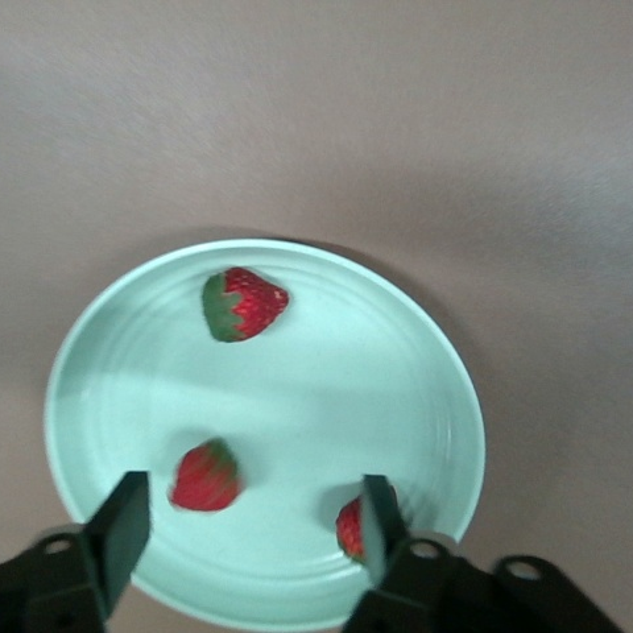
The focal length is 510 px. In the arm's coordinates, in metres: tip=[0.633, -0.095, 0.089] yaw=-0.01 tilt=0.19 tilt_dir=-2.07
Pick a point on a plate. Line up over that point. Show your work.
Plate: pixel (297, 396)
Where the gripper would land: (282, 405)
Error right in the picture ≈ 0.007 m
Error up in the picture ≈ 0.005 m
Picture right, in the arm's axes = (cos(yaw), sin(yaw)) = (cos(-0.01), sin(-0.01)) = (1.000, -0.010)
Picture up, in the arm's axes = (-sin(yaw), cos(yaw)) = (0.010, 1.000)
Move = error right × picture right + error up × picture up = 0.007 × (1.000, -0.010) + 0.005 × (0.010, 1.000) = (0.007, 0.005) m
Target = tip + move = (0.633, -0.095) + (0.007, 0.005) = (0.640, -0.090) m
Length of the move = √(0.007² + 0.005²) = 0.009 m
Lined up to begin with (within 0.02 m)? 0.009 < 0.02, so yes
